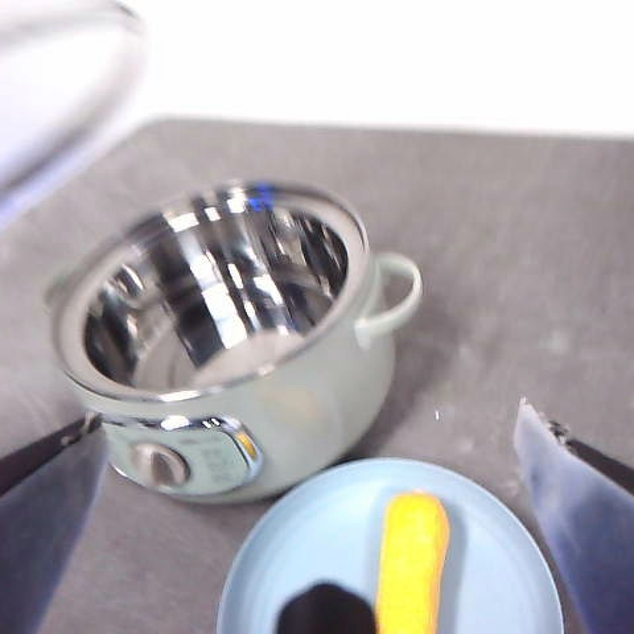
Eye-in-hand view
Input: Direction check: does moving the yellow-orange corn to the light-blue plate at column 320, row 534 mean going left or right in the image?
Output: left
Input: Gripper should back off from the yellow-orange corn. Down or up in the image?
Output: up
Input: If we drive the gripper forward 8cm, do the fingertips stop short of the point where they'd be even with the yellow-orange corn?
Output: yes
